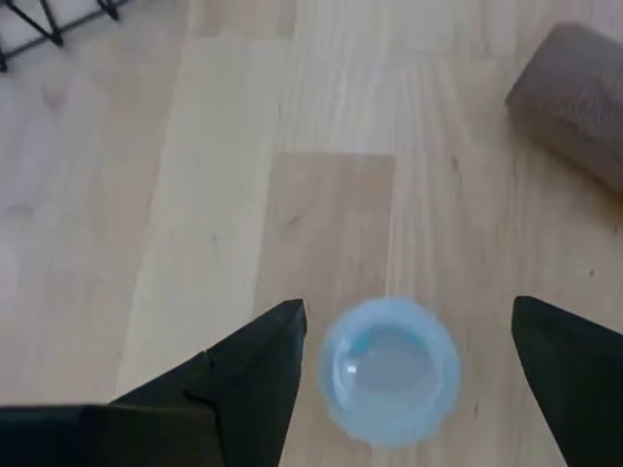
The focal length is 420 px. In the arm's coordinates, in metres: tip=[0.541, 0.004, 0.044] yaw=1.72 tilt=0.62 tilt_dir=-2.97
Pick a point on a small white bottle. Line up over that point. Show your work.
Small white bottle: at (388, 370)
Spot straight below the gripper: (405, 317)
Offset right in the picture ≈ -0.005 m
Offset up in the picture ≈ -0.015 m
Picture right, in the arm's axes = (cos(yaw), sin(yaw)) = (cos(1.72), sin(1.72)) = (-0.149, 0.989)
Picture up, in the arm's axes = (-sin(yaw), cos(yaw)) = (-0.989, -0.149)
Move = offset right × picture right + offset up × picture up = -0.005 × (-0.149, 0.989) + (-0.015) × (-0.989, -0.149) = (0.016, -0.003) m
New position = tip + move = (0.541, 0.004) + (0.016, -0.003) = (0.557, 0.001) m
Length of the move = √(0.016² + (-0.003)²) = 0.016 m
Lined up before the move (within 0.02 m)? 0.016 < 0.02, so yes
